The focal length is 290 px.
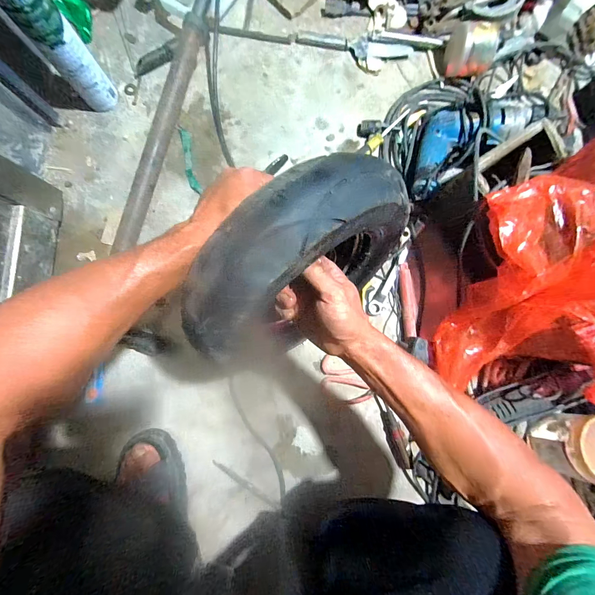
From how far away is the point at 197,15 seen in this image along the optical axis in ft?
1.67

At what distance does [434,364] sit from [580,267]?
24.7 centimetres

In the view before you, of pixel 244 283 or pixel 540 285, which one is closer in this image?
pixel 244 283

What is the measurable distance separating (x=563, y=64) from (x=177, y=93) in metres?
0.80

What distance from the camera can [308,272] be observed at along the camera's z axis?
1.007ft

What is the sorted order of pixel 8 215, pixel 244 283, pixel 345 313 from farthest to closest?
pixel 8 215
pixel 345 313
pixel 244 283

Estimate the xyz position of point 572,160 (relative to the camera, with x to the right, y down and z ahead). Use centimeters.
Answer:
(40.4, -20.1, 43.0)

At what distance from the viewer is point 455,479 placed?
1.010ft

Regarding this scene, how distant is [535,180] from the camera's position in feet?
1.30

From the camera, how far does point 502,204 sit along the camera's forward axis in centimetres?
40.3

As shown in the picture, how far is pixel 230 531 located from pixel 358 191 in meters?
0.62

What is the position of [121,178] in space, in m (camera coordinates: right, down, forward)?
(-0.352, -0.236, 0.584)

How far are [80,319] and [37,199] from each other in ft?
1.38

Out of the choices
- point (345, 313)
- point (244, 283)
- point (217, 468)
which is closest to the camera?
point (244, 283)

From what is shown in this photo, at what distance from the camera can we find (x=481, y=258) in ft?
1.56

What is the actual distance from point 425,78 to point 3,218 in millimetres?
811

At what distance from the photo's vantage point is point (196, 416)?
1.822 ft

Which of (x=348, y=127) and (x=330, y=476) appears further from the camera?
(x=348, y=127)

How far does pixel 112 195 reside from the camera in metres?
0.58

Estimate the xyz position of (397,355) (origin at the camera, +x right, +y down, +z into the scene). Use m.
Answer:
(0.109, 0.063, 0.321)

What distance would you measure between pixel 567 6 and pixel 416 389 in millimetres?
827

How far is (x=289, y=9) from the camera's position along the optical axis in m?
0.62
